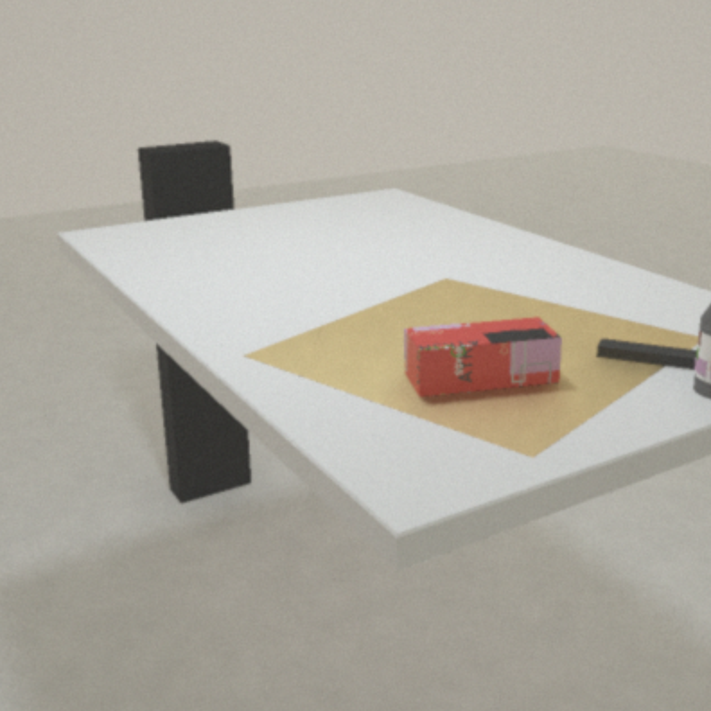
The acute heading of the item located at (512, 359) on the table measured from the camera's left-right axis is 11 deg.
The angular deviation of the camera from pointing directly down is 68 deg.
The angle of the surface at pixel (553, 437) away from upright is 89 deg.
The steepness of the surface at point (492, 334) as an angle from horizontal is 2 deg.
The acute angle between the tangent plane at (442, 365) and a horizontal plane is 90 deg.
